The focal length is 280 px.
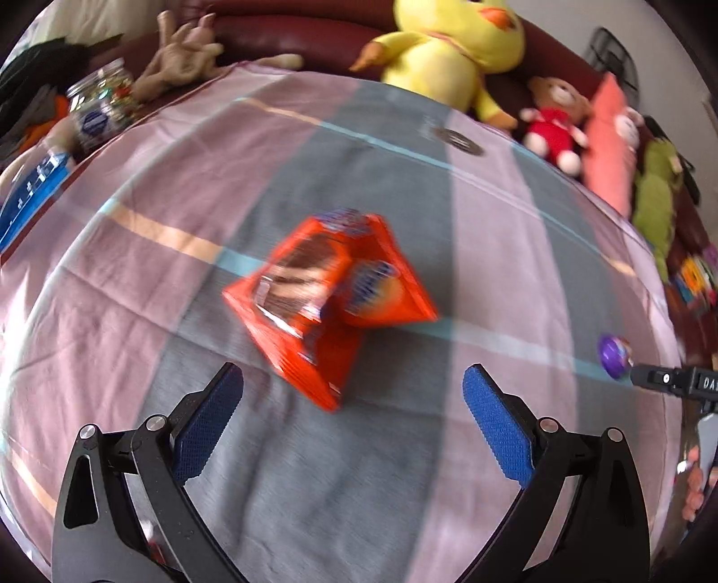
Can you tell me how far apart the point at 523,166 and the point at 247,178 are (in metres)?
0.43

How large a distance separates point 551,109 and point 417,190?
0.69 meters

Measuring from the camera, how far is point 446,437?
0.430ft

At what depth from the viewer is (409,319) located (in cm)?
14.0

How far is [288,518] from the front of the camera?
9.7cm

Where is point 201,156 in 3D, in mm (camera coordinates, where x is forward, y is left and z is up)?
(204, 136, 124)

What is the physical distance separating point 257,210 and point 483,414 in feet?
0.61

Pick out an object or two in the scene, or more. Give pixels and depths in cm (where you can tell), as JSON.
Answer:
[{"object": "clear jar", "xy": [101, 105]}, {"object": "crumpled orange snack wrapper", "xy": [330, 301], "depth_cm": 12.5}, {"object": "green toy", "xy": [657, 197]}, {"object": "blue packet", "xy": [32, 192]}, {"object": "dark red sofa", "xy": [278, 32]}, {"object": "pink toy", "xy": [610, 139]}]

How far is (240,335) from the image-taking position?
0.14m

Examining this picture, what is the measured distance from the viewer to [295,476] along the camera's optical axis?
110 mm

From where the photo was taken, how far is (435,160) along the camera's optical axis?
0.29 meters

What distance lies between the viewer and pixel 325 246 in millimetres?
131

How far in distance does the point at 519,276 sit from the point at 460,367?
11.7 cm

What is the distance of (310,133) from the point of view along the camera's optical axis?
0.26 metres

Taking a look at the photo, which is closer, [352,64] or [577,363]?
[577,363]

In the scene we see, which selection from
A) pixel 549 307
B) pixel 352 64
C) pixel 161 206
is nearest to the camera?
pixel 161 206

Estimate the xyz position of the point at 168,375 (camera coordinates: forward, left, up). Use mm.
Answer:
(119, 97, -44)

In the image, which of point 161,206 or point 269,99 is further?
point 269,99
